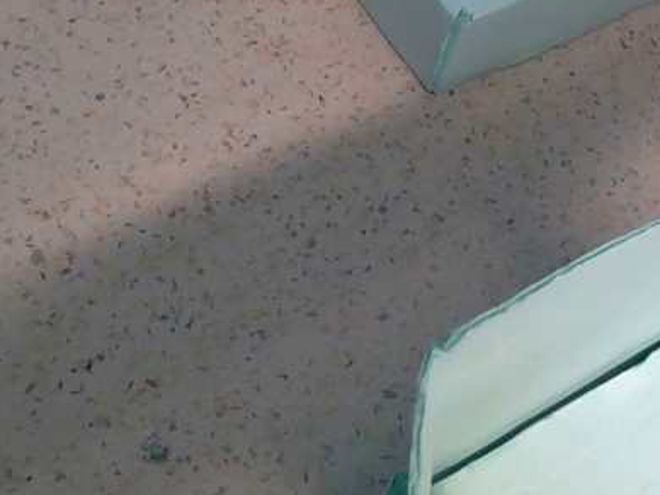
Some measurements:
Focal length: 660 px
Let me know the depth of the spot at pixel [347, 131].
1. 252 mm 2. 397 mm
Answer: 1
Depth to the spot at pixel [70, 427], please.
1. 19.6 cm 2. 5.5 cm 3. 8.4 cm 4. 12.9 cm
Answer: 1
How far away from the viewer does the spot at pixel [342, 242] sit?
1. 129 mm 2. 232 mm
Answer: 2
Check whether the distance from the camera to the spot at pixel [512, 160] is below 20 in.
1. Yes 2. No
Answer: 1
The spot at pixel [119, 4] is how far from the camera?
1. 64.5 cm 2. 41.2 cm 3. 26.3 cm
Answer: 3
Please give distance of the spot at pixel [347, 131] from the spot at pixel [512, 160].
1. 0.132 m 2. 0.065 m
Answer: 2
